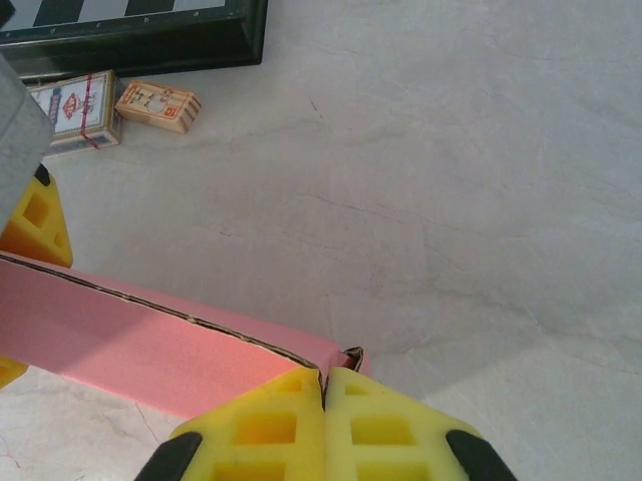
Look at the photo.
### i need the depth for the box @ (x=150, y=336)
Looks like 11.0 centimeters.

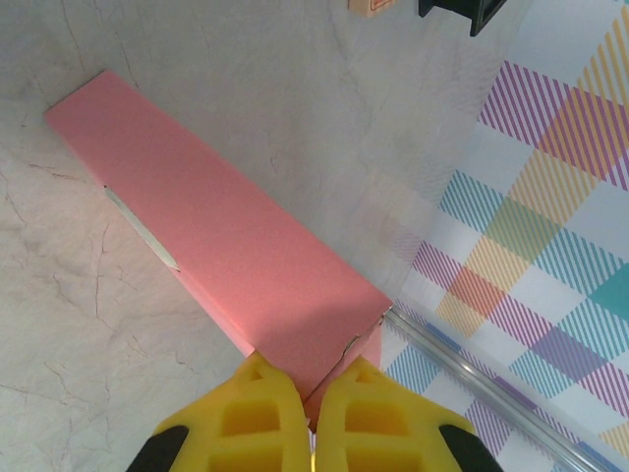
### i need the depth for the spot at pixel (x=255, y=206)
Looks like 10.1 centimeters.

